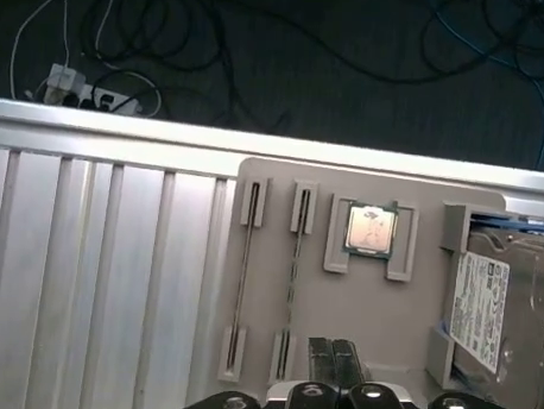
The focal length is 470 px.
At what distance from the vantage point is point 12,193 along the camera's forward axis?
37.0 centimetres

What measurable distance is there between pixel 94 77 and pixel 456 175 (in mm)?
1061

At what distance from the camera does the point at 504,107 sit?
113.7 centimetres

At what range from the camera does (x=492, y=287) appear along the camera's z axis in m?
0.274

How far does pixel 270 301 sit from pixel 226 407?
9.83 inches

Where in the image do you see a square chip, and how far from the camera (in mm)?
(373, 228), 343 mm

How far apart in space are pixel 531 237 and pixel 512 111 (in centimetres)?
104.1

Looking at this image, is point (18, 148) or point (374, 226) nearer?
point (374, 226)

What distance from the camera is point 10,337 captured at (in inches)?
14.58

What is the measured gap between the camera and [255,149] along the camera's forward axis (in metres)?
0.363

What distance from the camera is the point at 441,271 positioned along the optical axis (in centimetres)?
35.2

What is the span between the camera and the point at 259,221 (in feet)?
1.097

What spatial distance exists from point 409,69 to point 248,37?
412 mm

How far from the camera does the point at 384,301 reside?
354 millimetres

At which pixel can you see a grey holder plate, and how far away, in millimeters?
(279, 246), 356 millimeters

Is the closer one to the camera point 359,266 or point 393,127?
point 359,266

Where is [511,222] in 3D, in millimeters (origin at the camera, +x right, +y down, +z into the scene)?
(149, 12, 283)

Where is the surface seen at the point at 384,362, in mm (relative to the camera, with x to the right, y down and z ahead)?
(85, 118, 355)

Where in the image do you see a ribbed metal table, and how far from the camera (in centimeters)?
(67, 269), 36.9 centimeters

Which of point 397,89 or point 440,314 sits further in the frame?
point 397,89
